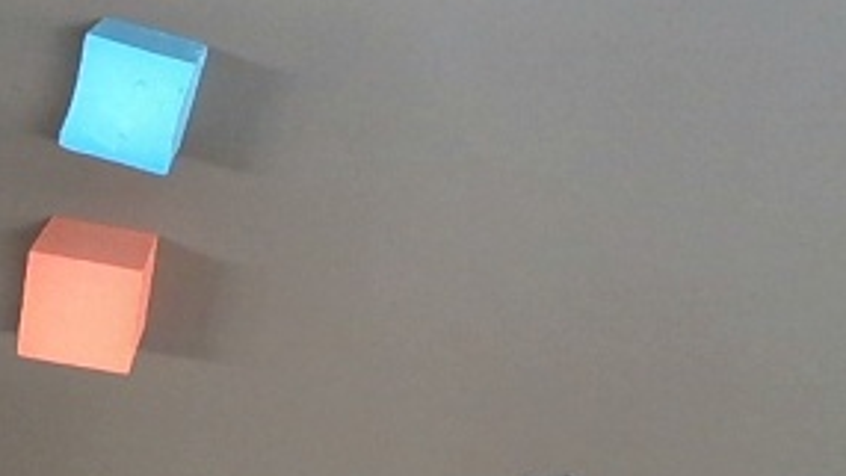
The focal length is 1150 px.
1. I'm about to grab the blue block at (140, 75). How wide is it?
6.1 centimetres
